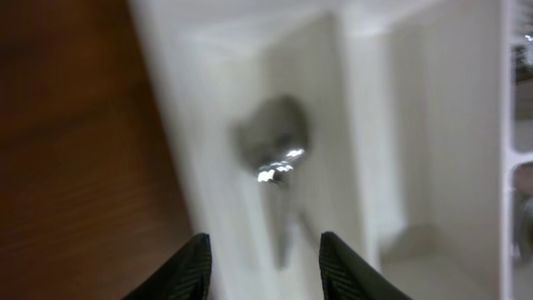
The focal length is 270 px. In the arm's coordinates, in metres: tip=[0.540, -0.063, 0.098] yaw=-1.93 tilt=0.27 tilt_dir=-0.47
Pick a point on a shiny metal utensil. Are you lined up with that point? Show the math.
Shiny metal utensil: at (272, 133)
Going straight down, the gripper lands at: (262, 177)
Error right in the image ≈ 0.007 m
Error up in the image ≈ 0.028 m
Image right, in the arm's axes = (cos(yaw), sin(yaw)) = (cos(-1.93), sin(-1.93)) = (-0.352, -0.936)
Image up, in the arm's axes = (-sin(yaw), cos(yaw)) = (0.936, -0.352)
Move = error right * image right + error up * image up = 0.007 * (-0.352, -0.936) + 0.028 * (0.936, -0.352) = (0.024, -0.016) m
Goal = tip + move = (0.540, -0.063) + (0.024, -0.016) = (0.564, -0.079) m
Distance to move = sqrt(0.024^2 + (-0.016)^2) = 0.029 m
Lined up (within 0.02 m)? 0.029 >= 0.02, so no
